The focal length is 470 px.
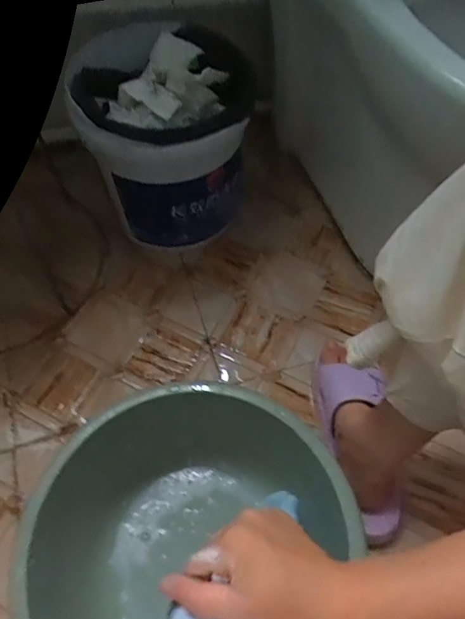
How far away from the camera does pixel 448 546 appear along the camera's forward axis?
0.911 ft

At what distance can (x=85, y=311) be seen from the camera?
0.759m

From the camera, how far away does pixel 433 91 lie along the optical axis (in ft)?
1.517

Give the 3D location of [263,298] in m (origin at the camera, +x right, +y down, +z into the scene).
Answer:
(0.050, -0.018, 0.777)

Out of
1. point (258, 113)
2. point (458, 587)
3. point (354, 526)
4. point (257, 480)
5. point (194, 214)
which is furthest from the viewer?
point (258, 113)

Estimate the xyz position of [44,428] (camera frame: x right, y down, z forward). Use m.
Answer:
(-0.260, 0.165, 0.656)

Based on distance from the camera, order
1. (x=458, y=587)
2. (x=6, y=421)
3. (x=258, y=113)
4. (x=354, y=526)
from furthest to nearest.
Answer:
(x=258, y=113) > (x=6, y=421) > (x=354, y=526) > (x=458, y=587)

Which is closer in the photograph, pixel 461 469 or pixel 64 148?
pixel 461 469

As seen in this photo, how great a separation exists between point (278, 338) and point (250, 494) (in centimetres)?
23.7

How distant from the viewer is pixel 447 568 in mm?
270

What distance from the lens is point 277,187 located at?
894 millimetres

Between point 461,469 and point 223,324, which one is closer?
point 461,469

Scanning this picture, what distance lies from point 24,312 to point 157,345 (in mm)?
222

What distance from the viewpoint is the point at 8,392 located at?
0.686 meters

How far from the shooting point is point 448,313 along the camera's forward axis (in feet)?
1.219

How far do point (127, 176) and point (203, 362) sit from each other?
11.58 inches

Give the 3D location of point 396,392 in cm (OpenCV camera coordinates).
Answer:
(15.8, 8.0, 45.8)

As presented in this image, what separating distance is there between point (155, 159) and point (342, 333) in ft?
1.243

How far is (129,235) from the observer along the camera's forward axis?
816 millimetres

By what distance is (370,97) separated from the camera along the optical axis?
60.1 cm

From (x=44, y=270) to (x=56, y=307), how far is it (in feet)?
0.255

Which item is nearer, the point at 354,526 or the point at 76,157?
the point at 354,526

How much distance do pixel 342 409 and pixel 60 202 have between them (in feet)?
1.978
